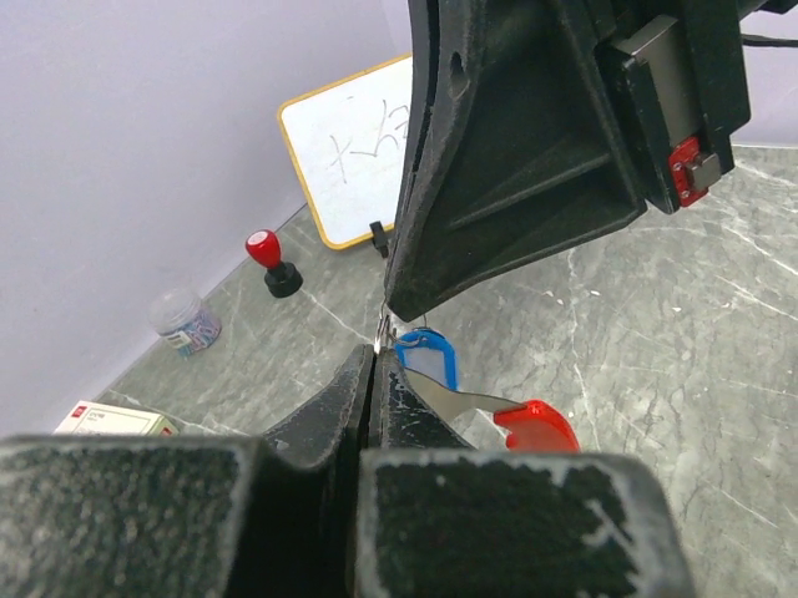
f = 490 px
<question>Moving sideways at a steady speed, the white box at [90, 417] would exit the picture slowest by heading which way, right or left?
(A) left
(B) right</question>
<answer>B</answer>
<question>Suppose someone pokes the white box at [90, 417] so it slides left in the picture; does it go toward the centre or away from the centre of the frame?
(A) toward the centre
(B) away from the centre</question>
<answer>B</answer>
